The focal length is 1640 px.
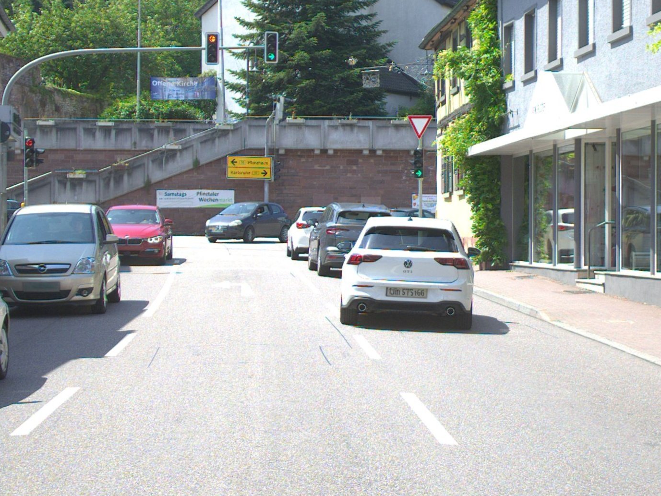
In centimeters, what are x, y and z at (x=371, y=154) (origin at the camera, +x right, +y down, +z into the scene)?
(187, -422, 7489)

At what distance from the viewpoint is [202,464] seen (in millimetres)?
9865

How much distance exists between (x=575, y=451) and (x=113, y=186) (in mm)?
64291

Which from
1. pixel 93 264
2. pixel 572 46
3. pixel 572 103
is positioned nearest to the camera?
pixel 93 264

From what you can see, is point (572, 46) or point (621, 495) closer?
point (621, 495)

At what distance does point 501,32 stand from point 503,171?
124 inches

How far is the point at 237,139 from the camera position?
74184 millimetres

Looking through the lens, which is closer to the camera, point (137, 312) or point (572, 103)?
point (137, 312)

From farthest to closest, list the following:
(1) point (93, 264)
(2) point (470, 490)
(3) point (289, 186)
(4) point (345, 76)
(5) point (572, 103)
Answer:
(4) point (345, 76) > (3) point (289, 186) > (5) point (572, 103) > (1) point (93, 264) > (2) point (470, 490)

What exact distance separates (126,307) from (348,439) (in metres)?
14.5

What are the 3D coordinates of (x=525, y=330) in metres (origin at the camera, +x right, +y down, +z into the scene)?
(2.57, 1.08, 21.66)

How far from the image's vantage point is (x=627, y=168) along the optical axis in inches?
1193

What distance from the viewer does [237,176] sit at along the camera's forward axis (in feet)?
244

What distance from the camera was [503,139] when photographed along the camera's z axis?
3680cm

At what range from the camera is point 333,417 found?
39.6ft

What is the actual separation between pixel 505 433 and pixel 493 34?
2655cm

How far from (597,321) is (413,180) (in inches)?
2043

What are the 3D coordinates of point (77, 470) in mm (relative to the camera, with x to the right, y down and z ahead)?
(-1488, 1298, 9688)

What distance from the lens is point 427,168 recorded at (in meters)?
75.1

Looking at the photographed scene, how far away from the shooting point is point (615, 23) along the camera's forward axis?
2829 centimetres

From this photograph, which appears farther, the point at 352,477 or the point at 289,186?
the point at 289,186

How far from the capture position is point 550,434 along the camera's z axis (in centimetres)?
1171

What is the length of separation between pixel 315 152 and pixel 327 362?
5863cm
